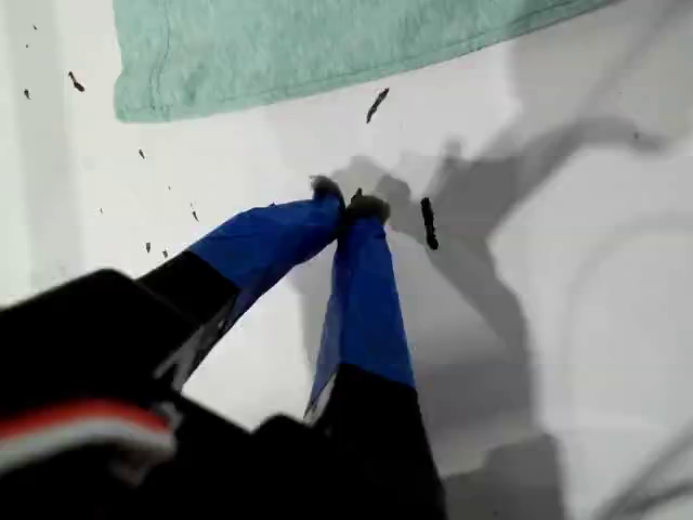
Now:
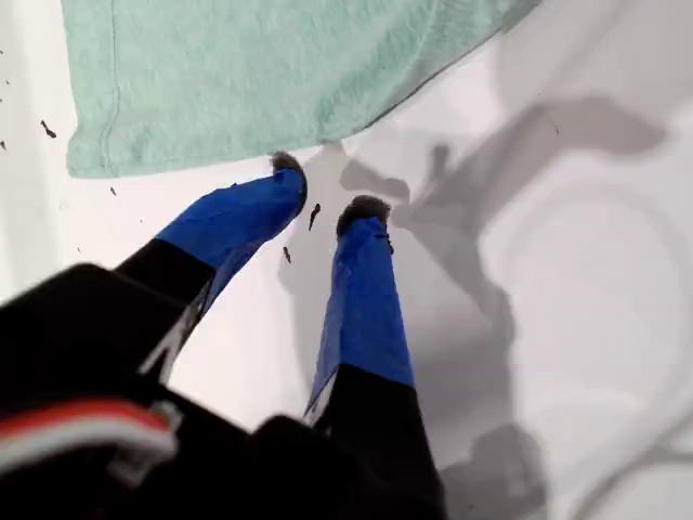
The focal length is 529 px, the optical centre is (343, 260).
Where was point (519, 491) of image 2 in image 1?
[543, 504]
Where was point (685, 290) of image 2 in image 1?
out of view
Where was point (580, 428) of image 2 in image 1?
[617, 450]
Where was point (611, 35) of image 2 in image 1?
out of view
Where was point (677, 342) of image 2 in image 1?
out of view
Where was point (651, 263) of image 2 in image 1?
out of view
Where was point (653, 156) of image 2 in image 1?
out of view
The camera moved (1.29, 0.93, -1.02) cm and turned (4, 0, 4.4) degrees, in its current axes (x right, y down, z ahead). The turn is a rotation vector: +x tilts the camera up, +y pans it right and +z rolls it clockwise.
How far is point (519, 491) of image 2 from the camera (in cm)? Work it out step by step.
In image 1: (543, 504)
Lens distortion: small
With the camera's turn undone = (543, 504) rotated by (-4, 0, -4.4) degrees = (570, 533)
Shift in x = 570 - 519 = 51 px
Pixels from centre = 570 - 343 = 227 px
Depth = (focal length × move right - pixels from centre × move ahead) / shift = (529 × 1.29 - 227 × (-1.02)) / 51 = (682.41 - (-231.54)) / 51 = 913.95 / 51 = 17.9 cm
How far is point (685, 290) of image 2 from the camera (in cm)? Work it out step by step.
In image 1: out of view, so can't triangulate
Estimated depth ≈ 14.5 cm
